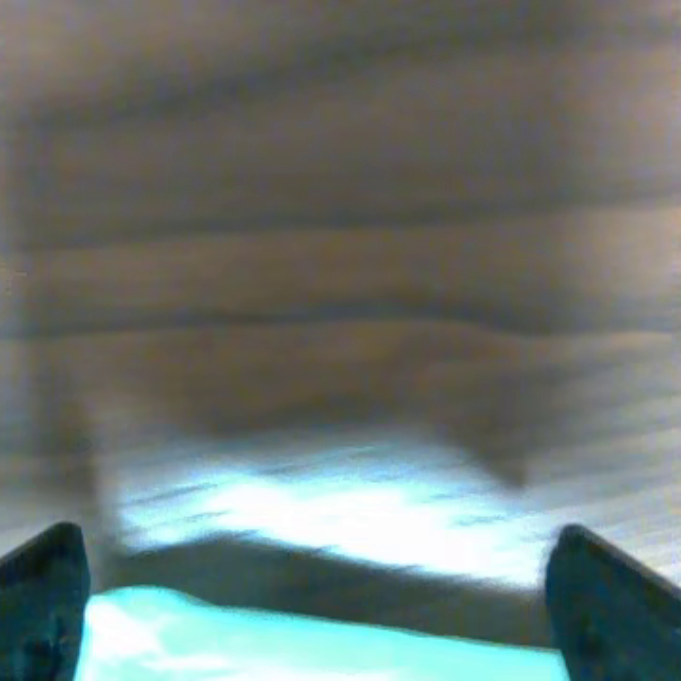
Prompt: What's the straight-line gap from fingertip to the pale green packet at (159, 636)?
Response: Close to 3.3 cm.

